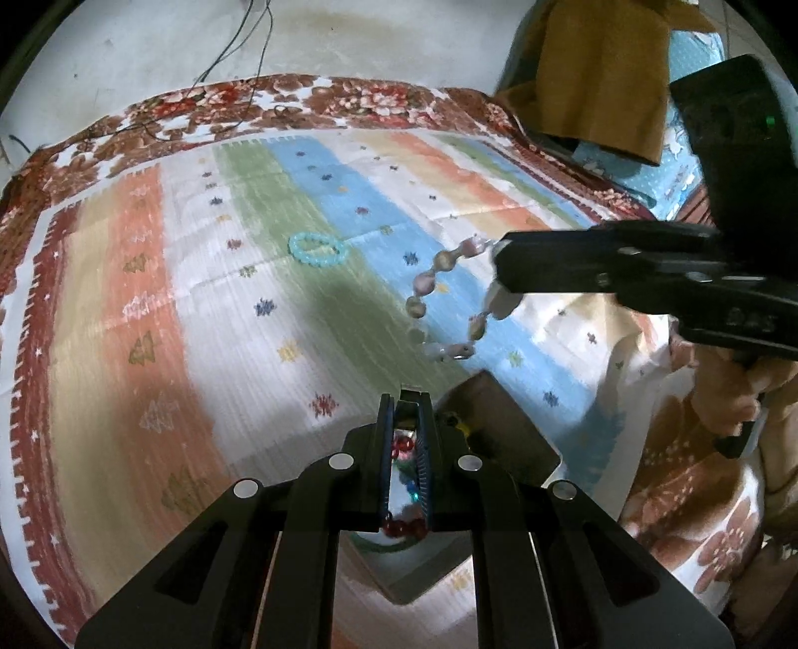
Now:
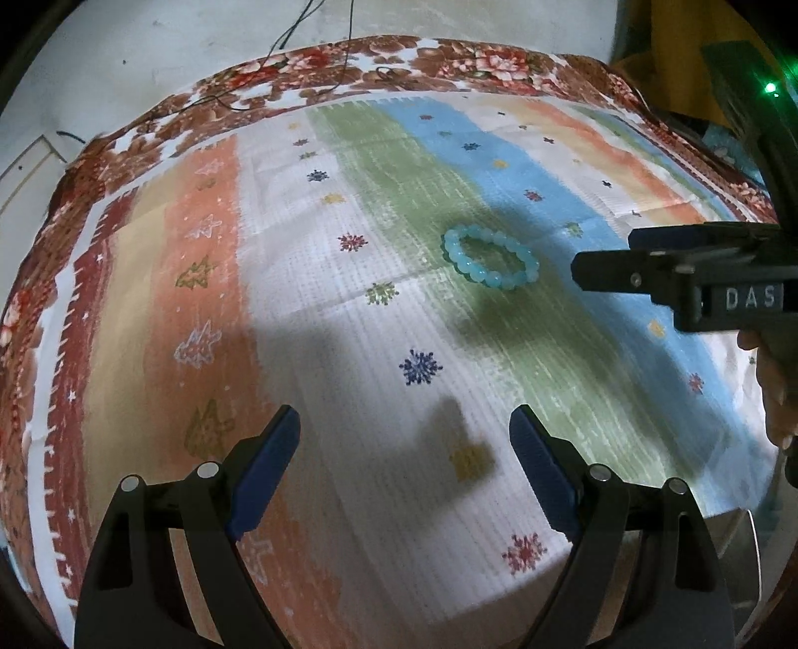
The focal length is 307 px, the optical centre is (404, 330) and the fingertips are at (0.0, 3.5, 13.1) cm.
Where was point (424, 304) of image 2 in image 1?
[271, 276]
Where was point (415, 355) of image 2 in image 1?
[262, 301]
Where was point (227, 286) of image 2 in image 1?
[157, 271]
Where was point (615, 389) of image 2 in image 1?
[397, 325]
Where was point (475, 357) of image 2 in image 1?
[297, 302]
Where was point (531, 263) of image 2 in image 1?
[343, 252]
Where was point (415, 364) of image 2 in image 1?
[262, 306]
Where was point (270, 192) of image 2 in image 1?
[184, 212]
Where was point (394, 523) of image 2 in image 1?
[246, 388]
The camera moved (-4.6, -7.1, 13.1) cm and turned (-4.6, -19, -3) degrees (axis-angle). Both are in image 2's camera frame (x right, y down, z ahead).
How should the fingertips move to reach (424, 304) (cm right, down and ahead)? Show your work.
Same point in image 1: (271, 276)
Lens distortion: too large to triangulate
Estimated depth: about 19.7 cm
Right of the camera = (x - centre x) * depth / focal length = (424 - 404) * 19.7 / 307 = 1.3 cm
Down from the camera = (y - centre y) * depth / focal length = (304 - 330) * 19.7 / 307 = -1.7 cm
From the fingertips = (right, down, depth) - fingertips = (1.3, -1.7, 19.7) - (0.0, 3.5, 13.1) = (1.3, -5.2, 6.6) cm
Would closing now pinch that exact spot? no
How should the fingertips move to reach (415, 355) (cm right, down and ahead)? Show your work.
Same point in image 1: (262, 301)
Lens distortion: small
With the camera's turn undone = (262, 301) rotated by (4.6, 19, 3) degrees = (374, 275)
Parallax in y = 275 - 355 = -80 px
Pixels from centre = 275 - 330 = -55 px
Depth = (focal length * move down - pixels from centre * move ahead) / parallax = (307 * (-7.1) - (-55) * 13.1) / (-80) = (-2179.7 - (-720.5)) / (-80) = -1459.2 / (-80) = 18.2 cm
Right of the camera = (x - centre x) * depth / focal length = (415 - 404) * 18.2 / 307 = 0.7 cm
Down from the camera = (y - centre y) * depth / focal length = (355 - 330) * 18.2 / 307 = 1.5 cm
From the fingertips = (right, down, depth) - fingertips = (0.7, 1.5, 18.2) - (0.0, 3.5, 13.1) = (0.7, -2.0, 5.1) cm
Would closing now pinch that exact spot? no
